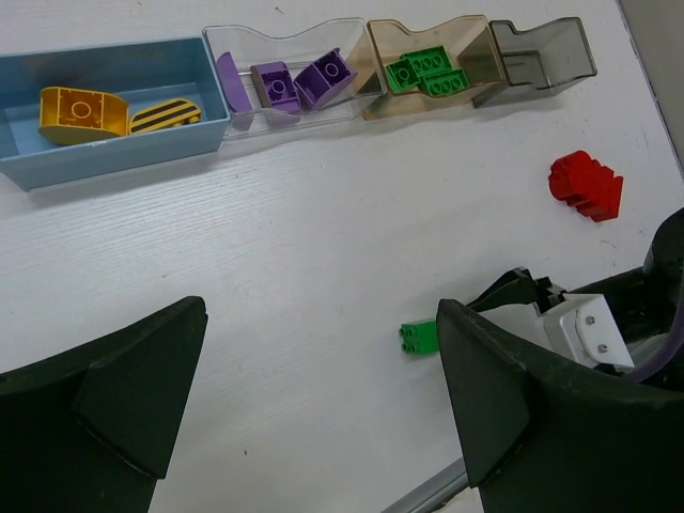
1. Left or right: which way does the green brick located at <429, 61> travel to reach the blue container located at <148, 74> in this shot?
left
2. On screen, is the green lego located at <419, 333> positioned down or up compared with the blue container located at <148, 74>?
down
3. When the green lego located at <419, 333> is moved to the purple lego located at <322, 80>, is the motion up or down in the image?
up
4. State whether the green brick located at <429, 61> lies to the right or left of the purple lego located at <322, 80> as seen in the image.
right
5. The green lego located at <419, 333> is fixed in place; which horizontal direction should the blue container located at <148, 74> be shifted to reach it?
right
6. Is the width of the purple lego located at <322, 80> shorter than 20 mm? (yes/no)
no
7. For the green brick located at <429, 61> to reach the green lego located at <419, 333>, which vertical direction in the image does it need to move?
down
